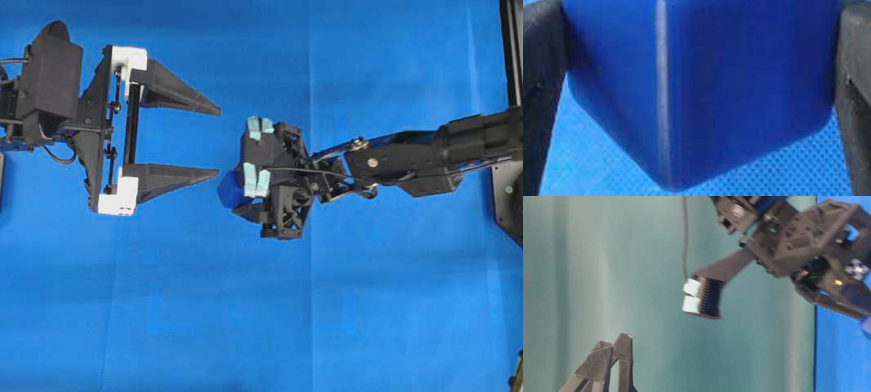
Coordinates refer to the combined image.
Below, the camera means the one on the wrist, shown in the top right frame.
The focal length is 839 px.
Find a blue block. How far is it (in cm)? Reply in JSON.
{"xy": [697, 28], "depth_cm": 10.7}
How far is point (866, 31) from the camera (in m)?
0.124
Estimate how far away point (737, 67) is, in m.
0.114
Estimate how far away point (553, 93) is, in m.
0.146
